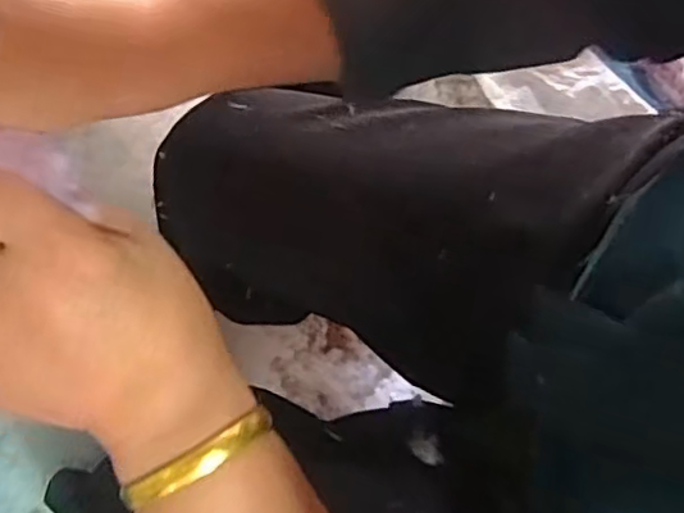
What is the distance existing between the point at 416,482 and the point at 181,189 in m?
0.229

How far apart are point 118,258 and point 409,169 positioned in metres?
0.242

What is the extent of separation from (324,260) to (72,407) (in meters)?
0.254

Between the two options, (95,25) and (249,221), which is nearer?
(95,25)

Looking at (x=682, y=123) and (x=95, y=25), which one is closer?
(x=95, y=25)

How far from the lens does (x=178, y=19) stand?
9.48 inches

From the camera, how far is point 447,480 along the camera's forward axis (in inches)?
18.07

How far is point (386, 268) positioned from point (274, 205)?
81mm

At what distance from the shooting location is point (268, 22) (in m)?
0.265

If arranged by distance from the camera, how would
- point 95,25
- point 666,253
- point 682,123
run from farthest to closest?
1. point 682,123
2. point 666,253
3. point 95,25

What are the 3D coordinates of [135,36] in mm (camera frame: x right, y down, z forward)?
(-70, -74, 234)

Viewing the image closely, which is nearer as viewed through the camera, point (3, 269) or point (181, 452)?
point (3, 269)

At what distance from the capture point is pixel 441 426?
0.493m

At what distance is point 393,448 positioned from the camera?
47.2 centimetres

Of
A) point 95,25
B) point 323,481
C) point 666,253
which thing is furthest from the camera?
point 323,481

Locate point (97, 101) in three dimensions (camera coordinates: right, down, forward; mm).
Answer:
(-83, -53, 236)

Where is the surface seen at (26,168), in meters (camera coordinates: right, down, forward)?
(-0.109, -0.030, 0.238)

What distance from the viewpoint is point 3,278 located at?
9.25 inches

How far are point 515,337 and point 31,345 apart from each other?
212 millimetres

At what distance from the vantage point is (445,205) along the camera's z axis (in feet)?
1.487

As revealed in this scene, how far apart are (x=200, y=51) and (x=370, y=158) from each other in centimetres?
21.0

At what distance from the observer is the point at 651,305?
250mm

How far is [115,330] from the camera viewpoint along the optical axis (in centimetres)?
24.4
